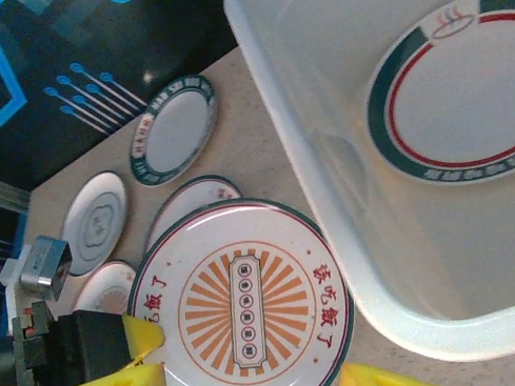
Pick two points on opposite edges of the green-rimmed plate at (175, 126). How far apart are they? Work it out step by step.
True size ~ 17.6 cm
Edges: (146, 184), (200, 76)
Apparent size = sqrt((200 - 146)**2 + (184 - 76)**2) = 121 px
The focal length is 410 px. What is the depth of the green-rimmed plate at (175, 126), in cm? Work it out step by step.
Depth = focal length * true size / apparent size = 410 * 17.6 / 121 = 59.6 cm
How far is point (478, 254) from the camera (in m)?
0.31
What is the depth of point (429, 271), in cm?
33.5
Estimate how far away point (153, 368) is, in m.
0.09
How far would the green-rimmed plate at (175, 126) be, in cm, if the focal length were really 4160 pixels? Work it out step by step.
Depth = focal length * true size / apparent size = 4160 * 17.6 / 121 = 605.1 cm
